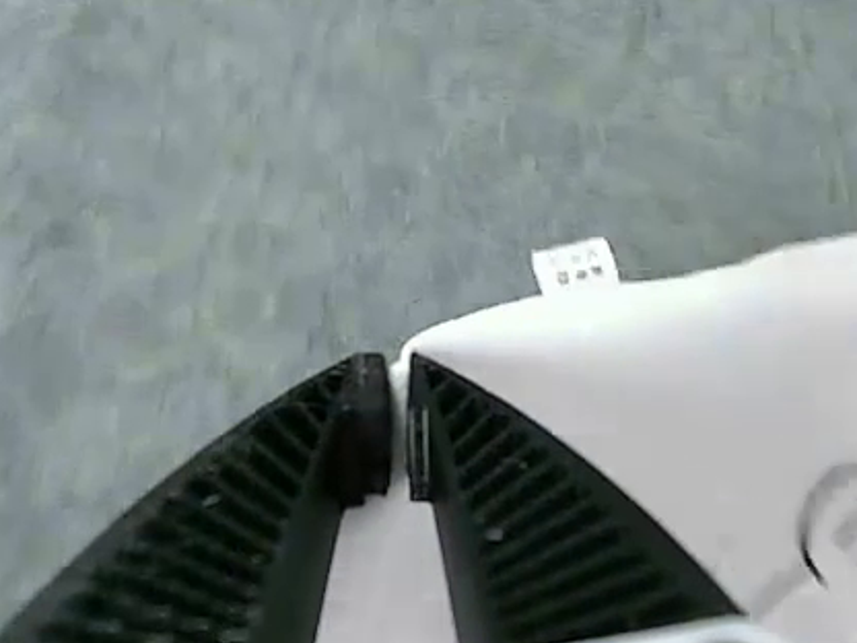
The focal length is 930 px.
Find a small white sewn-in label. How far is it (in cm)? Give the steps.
Location: (569, 266)
Edges: (536, 276), (613, 259)
Span in the image = √((613 - 536)² + (276 - 259)²) = 79 px
True span ≈ 2.3 cm
Distance from the camera = focal length × true span / span in the image = 930 × 2.3 / 79 = 27.1 cm
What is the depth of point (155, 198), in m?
0.278
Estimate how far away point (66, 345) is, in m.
0.260
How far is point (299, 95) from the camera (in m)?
0.292
